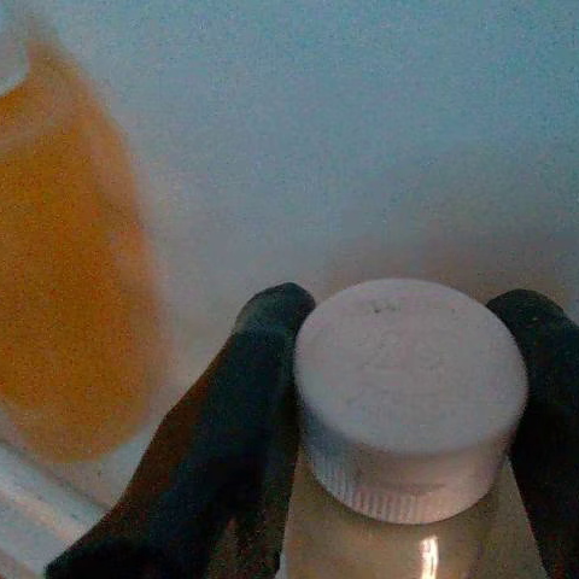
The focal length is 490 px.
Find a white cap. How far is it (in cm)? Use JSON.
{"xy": [403, 363], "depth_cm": 7.2}
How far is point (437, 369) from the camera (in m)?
0.07
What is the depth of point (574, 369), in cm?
6.6
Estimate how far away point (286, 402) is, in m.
0.07
